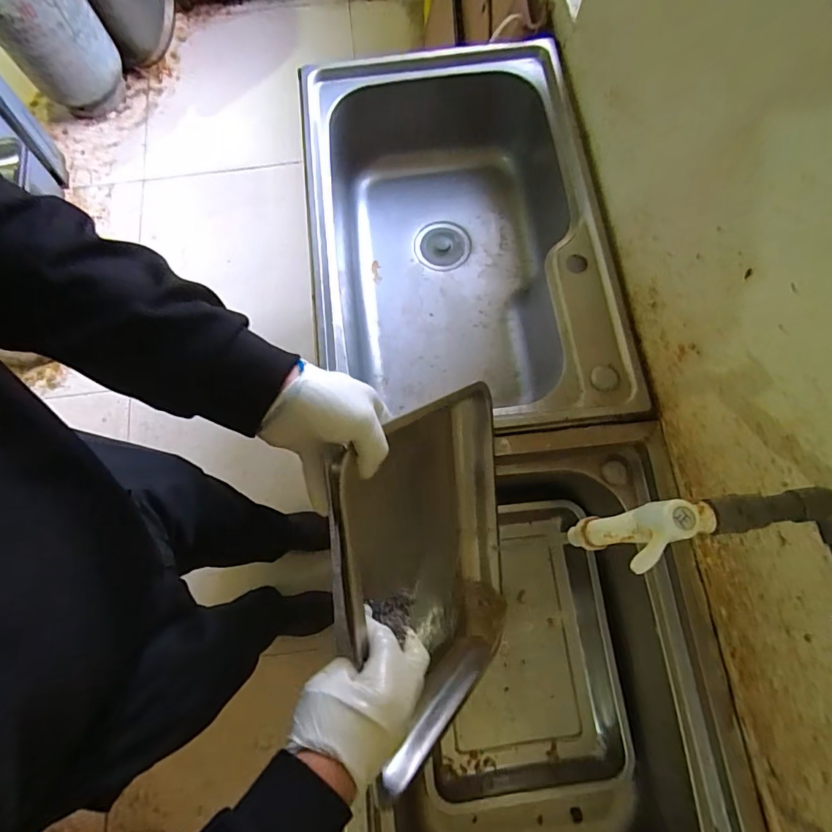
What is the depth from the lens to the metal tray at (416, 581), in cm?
54.3
